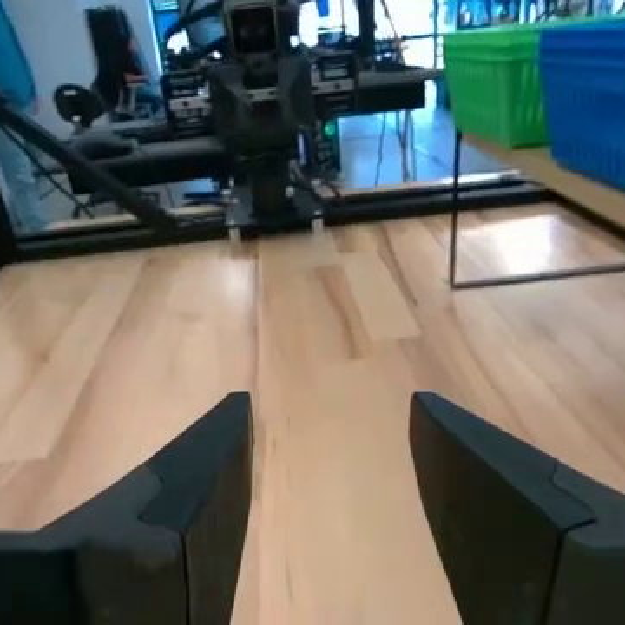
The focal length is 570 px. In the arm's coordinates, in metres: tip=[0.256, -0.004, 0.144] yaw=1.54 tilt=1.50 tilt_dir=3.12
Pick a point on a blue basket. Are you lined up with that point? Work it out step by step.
Blue basket: pixel (615, 63)
Spot straight below the gripper: below the image
Offset right in the image ≈ 0.141 m
Offset up in the image ≈ 0.185 m
Image right, in the arm's axes = (cos(yaw), sin(yaw)) = (cos(1.54), sin(1.54)) = (0.031, 1.000)
Image up, in the arm's axes = (-sin(yaw), cos(yaw)) = (-1.000, 0.031)
Move = offset right × image right + offset up × image up = 0.141 × (0.031, 1.000) + 0.185 × (-1.000, 0.031) = (-0.181, 0.147) m
New position = tip + move = (0.256, -0.004) + (-0.181, 0.147) = (0.075, 0.143) m
Length of the move = √((-0.181)² + 0.147²) = 0.233 m
Lined up (within 0.02 m)? 0.233 ≥ 0.02, so no
